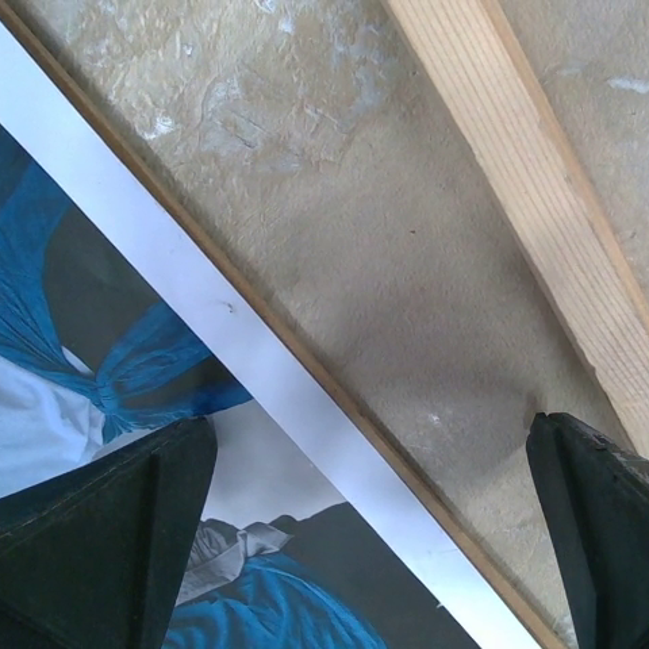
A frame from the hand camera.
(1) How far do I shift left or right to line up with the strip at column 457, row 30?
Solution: 1.8 centimeters to the right.
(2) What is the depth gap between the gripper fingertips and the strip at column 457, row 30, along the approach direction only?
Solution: About 3.8 centimeters.
